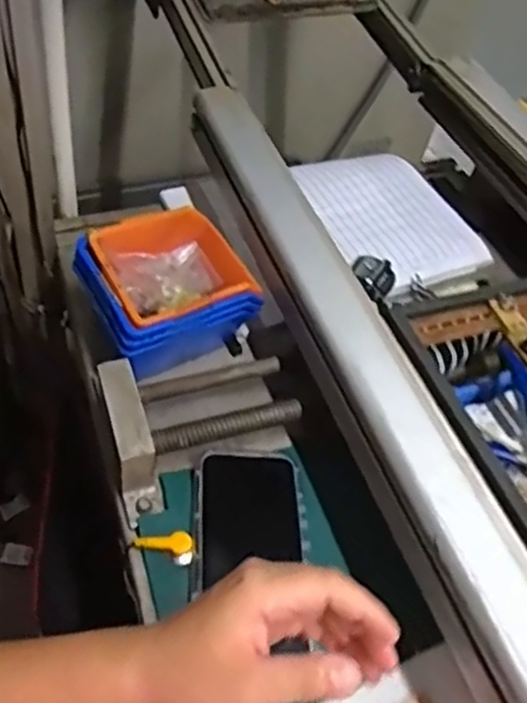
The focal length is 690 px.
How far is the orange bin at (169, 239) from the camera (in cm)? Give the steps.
Edge pixels: (88, 234), (261, 295)
Physical size ~ 16.0 cm
Size in pixels = sqrt((261 - 88)**2 + (295 - 234)**2) = 183 px
Depth = focal length * physical size / size in pixels = 690 * 16.0 / 183 = 60.3 cm
